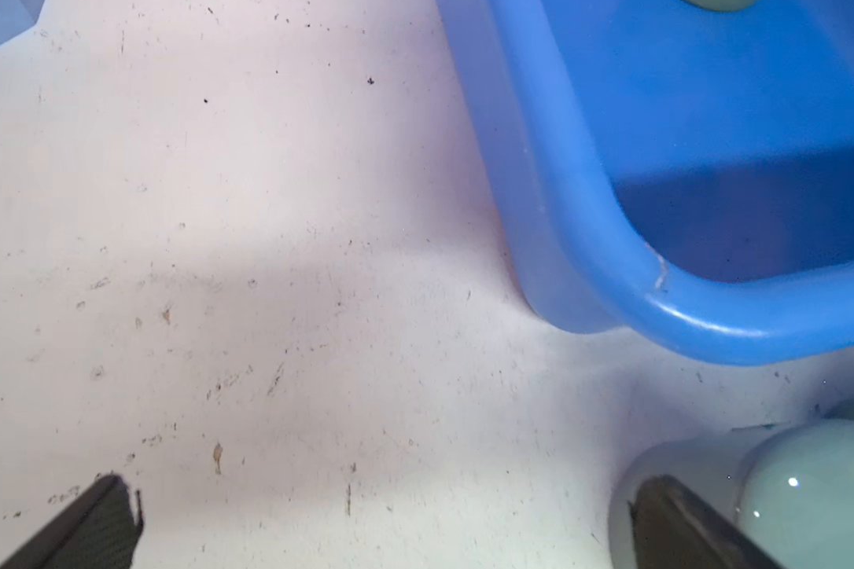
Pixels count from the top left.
1. For the next grasp on the blue basket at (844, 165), shift left or shift right? Tell me briefly.
Should be right.
2. How far must you still advance to be level with the blue basket? I need it in centimetres. Tell me briefly.
Close to 21.1cm.
